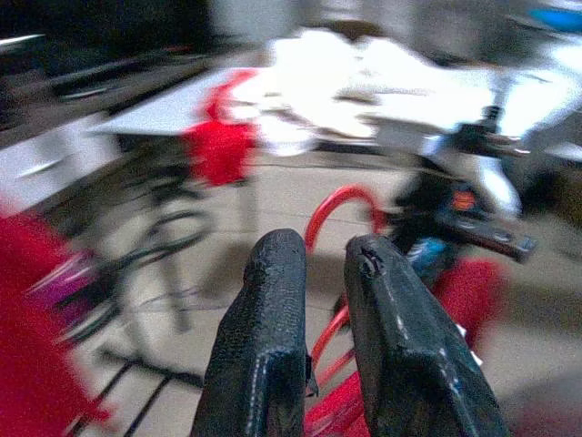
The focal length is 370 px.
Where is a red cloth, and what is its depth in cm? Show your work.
Position in the image: (221, 145)
Endpoints: (191, 127), (254, 127)
Apparent size = 254 − 191 = 63 px
Real size ≈ 11.9 cm
Distance from the camera = focal length × real size ÷ apparent size = 370 × 11.9 ÷ 63 = 69.9 cm
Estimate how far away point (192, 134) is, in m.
0.695
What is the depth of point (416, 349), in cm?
5.8
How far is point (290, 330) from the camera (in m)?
0.061
